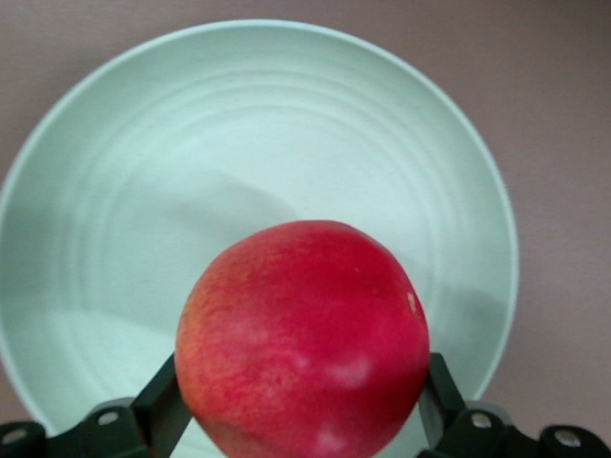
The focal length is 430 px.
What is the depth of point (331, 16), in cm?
19.6
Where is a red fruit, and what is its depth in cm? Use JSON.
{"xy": [304, 339], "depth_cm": 11.0}
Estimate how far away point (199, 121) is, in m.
0.189
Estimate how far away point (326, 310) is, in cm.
11.3
